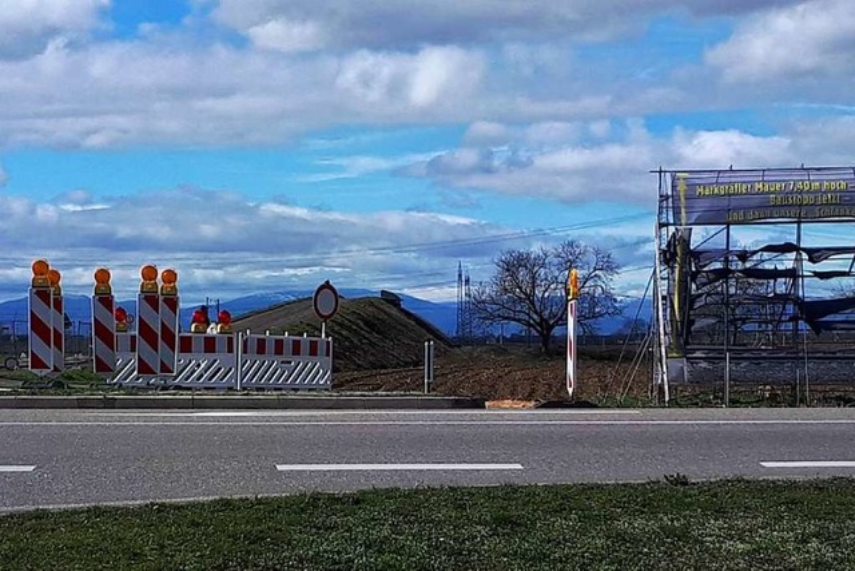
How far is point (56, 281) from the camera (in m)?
17.562
